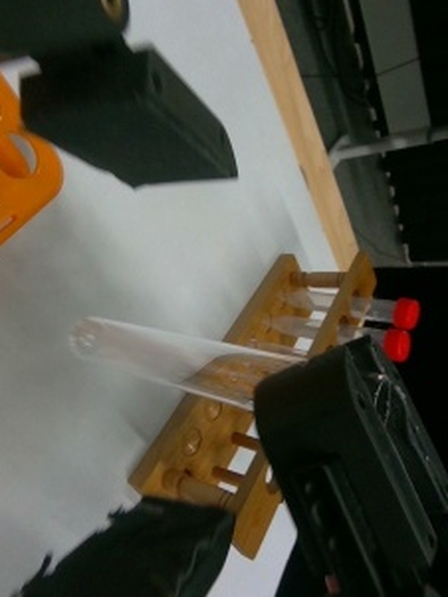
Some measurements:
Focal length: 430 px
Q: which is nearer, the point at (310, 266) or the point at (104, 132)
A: point at (104, 132)
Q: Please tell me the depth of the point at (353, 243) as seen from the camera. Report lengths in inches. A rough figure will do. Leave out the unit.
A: 23
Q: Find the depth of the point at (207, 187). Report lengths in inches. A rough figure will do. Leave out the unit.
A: 13
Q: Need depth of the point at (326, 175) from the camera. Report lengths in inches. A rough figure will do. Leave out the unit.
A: 21
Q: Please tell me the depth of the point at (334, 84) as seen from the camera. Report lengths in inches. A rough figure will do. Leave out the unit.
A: 73
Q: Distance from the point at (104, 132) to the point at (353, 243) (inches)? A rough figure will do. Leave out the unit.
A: 22
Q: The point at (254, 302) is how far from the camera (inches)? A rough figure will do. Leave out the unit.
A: 15
